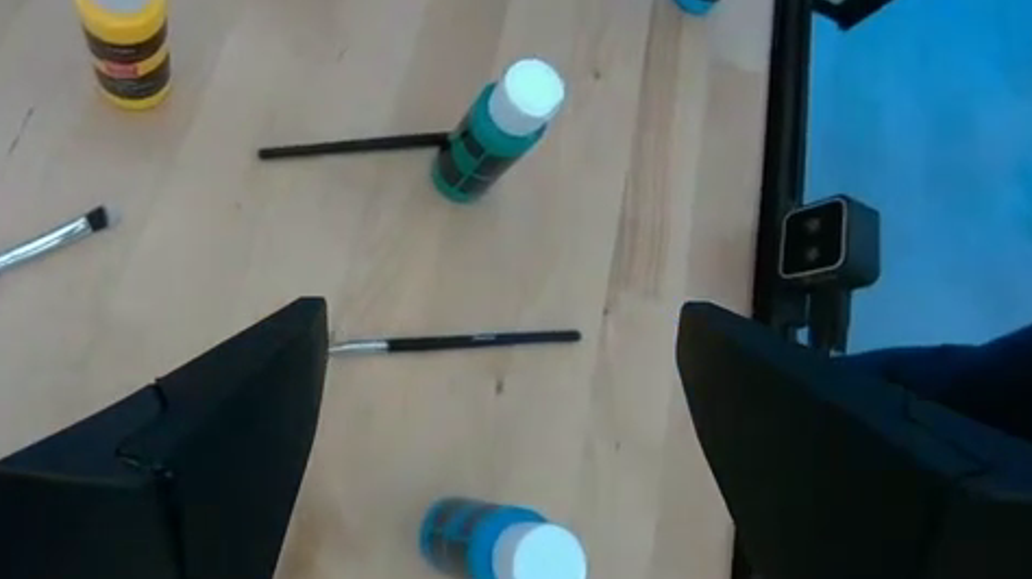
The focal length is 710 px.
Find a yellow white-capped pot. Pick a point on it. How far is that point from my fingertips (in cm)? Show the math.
Where the fingertips would meet: pixel (500, 330), depth ≈ 11.0 cm
Yellow white-capped pot: pixel (120, 18), depth ≈ 27.1 cm
Ahead = object depth - fingertip depth = 27.1 - 11.0 = 16.1 cm
Right of the fingertips ≈ -13.2 cm
Down from the fingertips ≈ -9.2 cm
Distance = √(ahead² + right² + down²) = √(16.1² + (-13.2)² + (-9.2)²) = 22.8 cm
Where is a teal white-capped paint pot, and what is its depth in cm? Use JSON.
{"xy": [493, 136], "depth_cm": 31.0}
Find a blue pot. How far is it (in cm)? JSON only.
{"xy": [499, 551], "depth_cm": 24.4}
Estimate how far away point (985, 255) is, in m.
1.674
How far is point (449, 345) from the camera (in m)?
0.347
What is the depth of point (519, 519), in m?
0.256
